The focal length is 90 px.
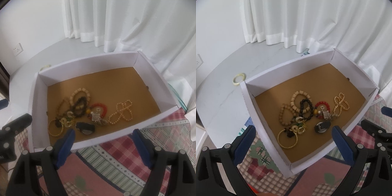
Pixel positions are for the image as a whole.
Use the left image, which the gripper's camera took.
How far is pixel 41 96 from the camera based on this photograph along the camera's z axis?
0.319 m

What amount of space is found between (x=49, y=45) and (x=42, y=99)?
0.662m

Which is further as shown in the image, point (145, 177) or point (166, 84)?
point (166, 84)

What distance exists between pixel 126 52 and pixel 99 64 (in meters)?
0.129

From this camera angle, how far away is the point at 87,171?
22.4 centimetres

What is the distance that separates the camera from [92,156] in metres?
0.252

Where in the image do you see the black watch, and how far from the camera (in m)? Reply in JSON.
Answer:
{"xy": [85, 128], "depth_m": 0.246}

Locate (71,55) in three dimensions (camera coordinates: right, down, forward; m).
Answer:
(-0.173, -0.276, 0.546)

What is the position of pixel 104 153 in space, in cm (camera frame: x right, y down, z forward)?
(1.9, 17.5, 25.5)

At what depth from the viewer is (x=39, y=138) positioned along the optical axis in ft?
0.732

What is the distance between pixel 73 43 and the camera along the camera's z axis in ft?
2.120

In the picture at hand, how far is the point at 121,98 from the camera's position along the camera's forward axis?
35.4 centimetres

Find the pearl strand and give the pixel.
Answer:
[122,111]

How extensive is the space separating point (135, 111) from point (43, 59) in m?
0.682

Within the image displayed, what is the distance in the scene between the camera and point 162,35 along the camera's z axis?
0.236m

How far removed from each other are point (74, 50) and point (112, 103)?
48.7 cm

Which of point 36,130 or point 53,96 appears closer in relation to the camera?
point 36,130

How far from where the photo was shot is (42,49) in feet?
2.168

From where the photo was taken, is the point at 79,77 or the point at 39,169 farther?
the point at 79,77
